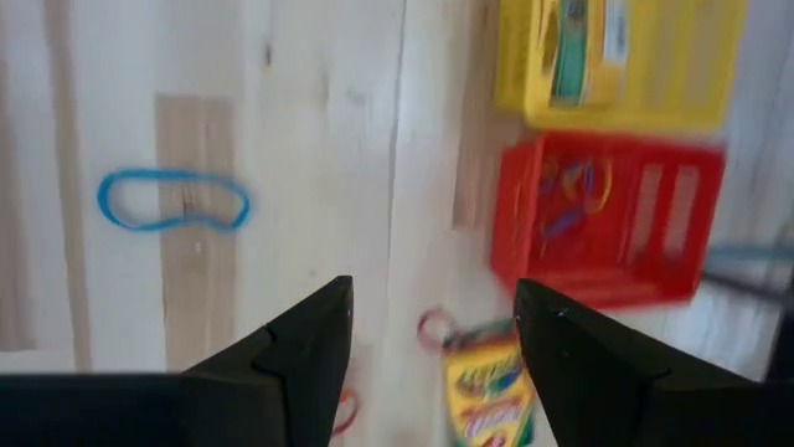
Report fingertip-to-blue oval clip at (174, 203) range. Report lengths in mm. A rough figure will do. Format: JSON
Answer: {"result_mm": 174}
